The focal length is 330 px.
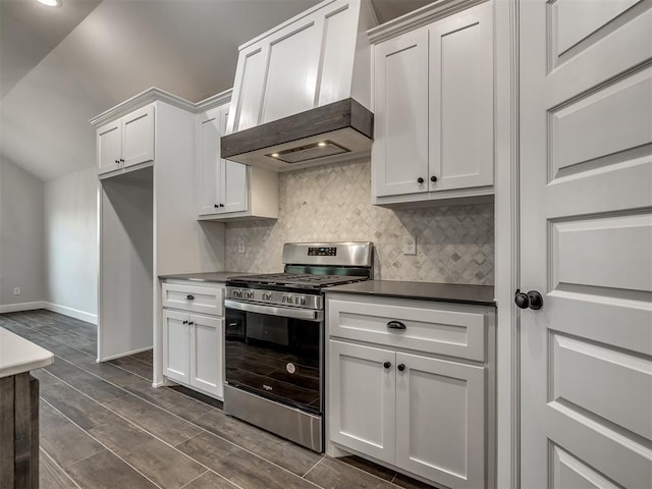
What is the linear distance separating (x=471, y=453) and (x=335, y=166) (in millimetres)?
1967

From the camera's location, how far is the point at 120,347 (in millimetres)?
3512

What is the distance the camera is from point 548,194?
1.09 m

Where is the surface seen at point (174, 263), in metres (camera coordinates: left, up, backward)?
(1.33, -0.17, -2.89)

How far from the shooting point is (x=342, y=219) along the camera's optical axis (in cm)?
252

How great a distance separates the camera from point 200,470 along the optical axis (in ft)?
5.61

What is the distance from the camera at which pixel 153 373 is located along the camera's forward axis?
289cm

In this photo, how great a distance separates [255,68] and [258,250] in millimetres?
1493

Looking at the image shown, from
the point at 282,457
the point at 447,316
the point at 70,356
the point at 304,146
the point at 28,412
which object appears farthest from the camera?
the point at 70,356

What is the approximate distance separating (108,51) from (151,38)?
59cm

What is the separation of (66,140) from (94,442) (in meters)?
4.25

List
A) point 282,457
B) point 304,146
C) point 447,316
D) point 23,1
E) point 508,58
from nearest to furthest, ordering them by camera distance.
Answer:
point 508,58
point 447,316
point 282,457
point 304,146
point 23,1

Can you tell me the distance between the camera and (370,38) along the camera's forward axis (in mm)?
1967

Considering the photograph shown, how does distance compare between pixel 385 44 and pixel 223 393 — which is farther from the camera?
pixel 223 393

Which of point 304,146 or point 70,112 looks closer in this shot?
point 304,146

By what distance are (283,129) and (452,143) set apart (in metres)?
1.00

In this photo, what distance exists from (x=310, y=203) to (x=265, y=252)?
26.2 inches

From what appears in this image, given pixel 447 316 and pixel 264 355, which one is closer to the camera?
pixel 447 316

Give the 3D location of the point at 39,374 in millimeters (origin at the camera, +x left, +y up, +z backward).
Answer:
(2632, -1192, -3031)

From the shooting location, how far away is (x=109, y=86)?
3.43m

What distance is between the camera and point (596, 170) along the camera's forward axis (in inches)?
37.5

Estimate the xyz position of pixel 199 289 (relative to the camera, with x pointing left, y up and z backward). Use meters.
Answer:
(0.96, -0.34, -2.50)

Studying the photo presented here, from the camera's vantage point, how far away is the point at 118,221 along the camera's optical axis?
3484mm
